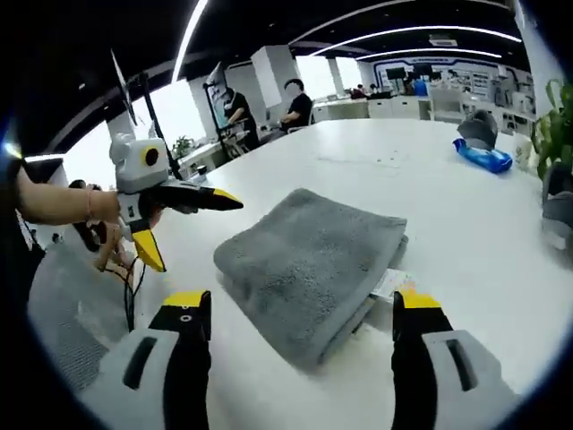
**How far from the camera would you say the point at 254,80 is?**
393.6 centimetres

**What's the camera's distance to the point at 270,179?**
48.6 centimetres

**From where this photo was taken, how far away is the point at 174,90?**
301.0 centimetres

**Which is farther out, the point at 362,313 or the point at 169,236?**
the point at 169,236

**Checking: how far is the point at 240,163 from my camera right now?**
75.6 centimetres

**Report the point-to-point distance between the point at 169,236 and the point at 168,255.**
8.6 centimetres

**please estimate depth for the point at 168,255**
31.2 centimetres

